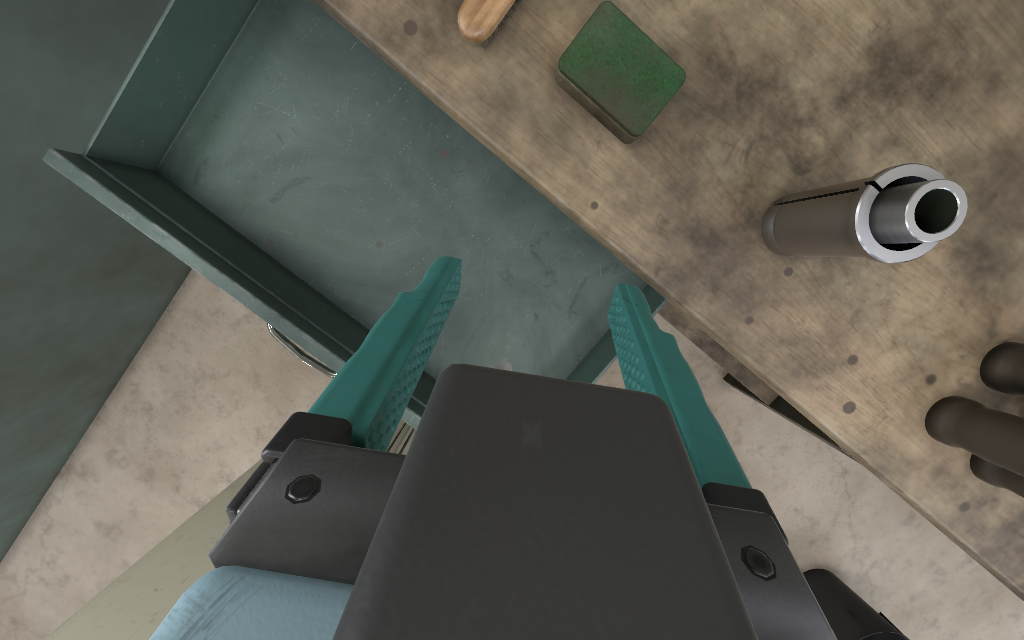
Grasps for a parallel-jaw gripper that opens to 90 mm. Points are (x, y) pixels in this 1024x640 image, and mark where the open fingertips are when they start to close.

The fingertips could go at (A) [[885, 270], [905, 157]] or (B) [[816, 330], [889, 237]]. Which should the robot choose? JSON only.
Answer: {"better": "A", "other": "finger_hits_object"}

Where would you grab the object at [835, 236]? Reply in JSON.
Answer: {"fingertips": [[881, 270], [889, 158]]}

